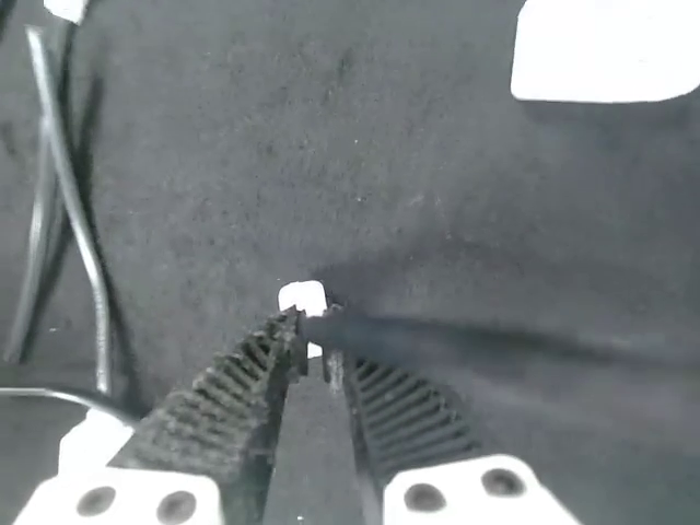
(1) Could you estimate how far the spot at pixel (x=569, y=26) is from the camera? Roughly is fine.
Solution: 14 cm
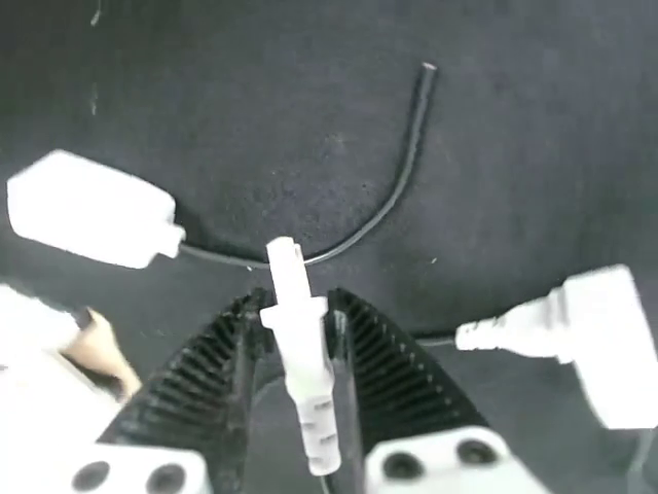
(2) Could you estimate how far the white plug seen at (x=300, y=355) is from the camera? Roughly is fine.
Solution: 12 cm
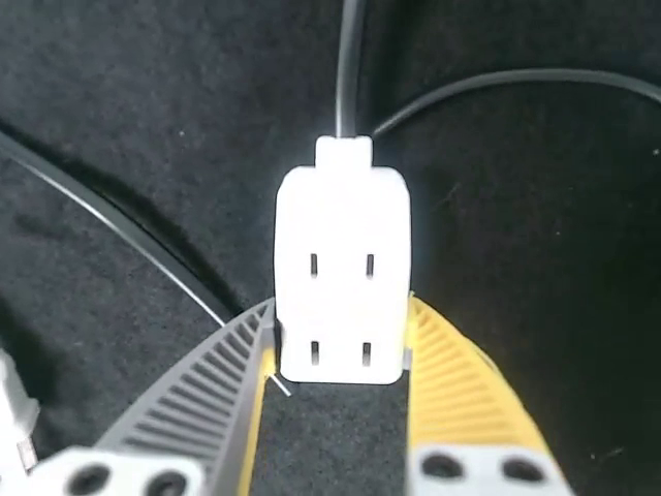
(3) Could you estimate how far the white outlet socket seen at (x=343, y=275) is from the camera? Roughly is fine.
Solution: 10 cm
